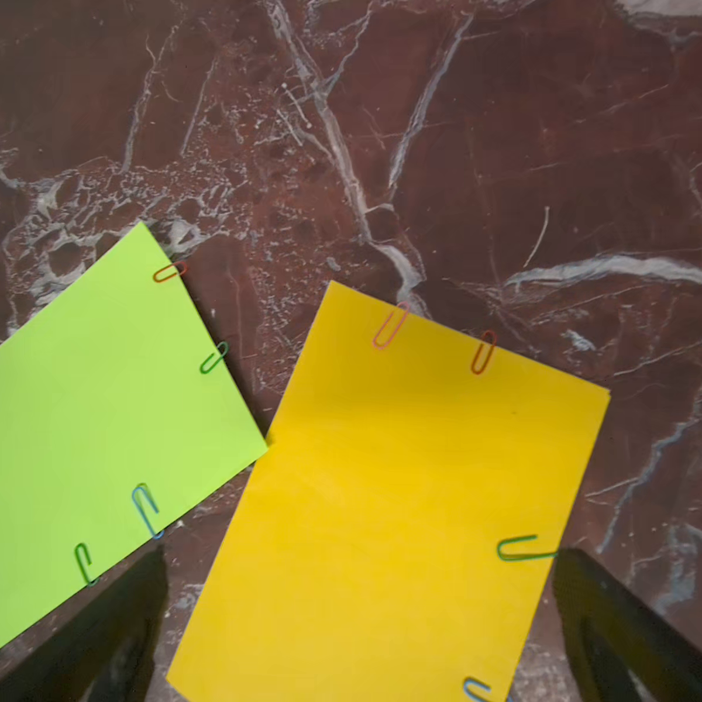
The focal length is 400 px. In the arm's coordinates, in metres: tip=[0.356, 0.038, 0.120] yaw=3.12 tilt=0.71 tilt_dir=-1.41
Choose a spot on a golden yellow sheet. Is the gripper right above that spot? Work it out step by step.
Golden yellow sheet: at (385, 486)
Going straight down, the gripper lands at: (394, 506)
Offset right in the picture ≈ -0.004 m
Offset up in the picture ≈ 0.009 m
Picture right, in the arm's axes = (cos(yaw), sin(yaw)) = (cos(3.12), sin(3.12)) = (-1.000, 0.022)
Picture up, in the arm's axes = (-sin(yaw), cos(yaw)) = (-0.022, -1.000)
Move = offset right × picture right + offset up × picture up = -0.004 × (-1.000, 0.022) + 0.009 × (-0.022, -1.000) = (0.004, -0.009) m
Goal = tip + move = (0.356, 0.038) + (0.004, -0.009) = (0.360, 0.029) m
Length of the move = √(0.004² + (-0.009)²) = 0.010 m
Lined up (within 0.02 m)? 0.010 < 0.02, so yes
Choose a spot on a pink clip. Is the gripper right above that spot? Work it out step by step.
Pink clip: at (391, 326)
Going straight down, the gripper lands at: (394, 506)
Offset right in the picture ≈ 0.000 m
Offset up in the picture ≈ 0.086 m
Picture right, in the arm's axes = (cos(yaw), sin(yaw)) = (cos(3.12), sin(3.12)) = (-1.000, 0.022)
Picture up, in the arm's axes = (-sin(yaw), cos(yaw)) = (-0.022, -1.000)
Move = offset right × picture right + offset up × picture up = 0.000 × (-1.000, 0.022) + 0.086 × (-0.022, -1.000) = (-0.002, -0.086) m
Goal = tip + move = (0.356, 0.038) + (-0.002, -0.086) = (0.354, -0.048) m
Length of the move = √((-0.002)² + (-0.086)²) = 0.086 m
Lined up (within 0.02 m)? 0.086 ≥ 0.02, so no
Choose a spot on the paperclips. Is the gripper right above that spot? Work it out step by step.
Paperclips: at (169, 271)
Going straight down, the gripper lands at: (394, 506)
Offset right in the picture ≈ -0.137 m
Offset up in the picture ≈ 0.123 m
Picture right, in the arm's axes = (cos(yaw), sin(yaw)) = (cos(3.12), sin(3.12)) = (-1.000, 0.022)
Picture up, in the arm's axes = (-sin(yaw), cos(yaw)) = (-0.022, -1.000)
Move = offset right × picture right + offset up × picture up = -0.137 × (-1.000, 0.022) + 0.123 × (-0.022, -1.000) = (0.134, -0.126) m
Goal = tip + move = (0.356, 0.038) + (0.134, -0.126) = (0.490, -0.088) m
Length of the move = √(0.134² + (-0.126)²) = 0.184 m
Lined up (within 0.02 m)? 0.184 ≥ 0.02, so no
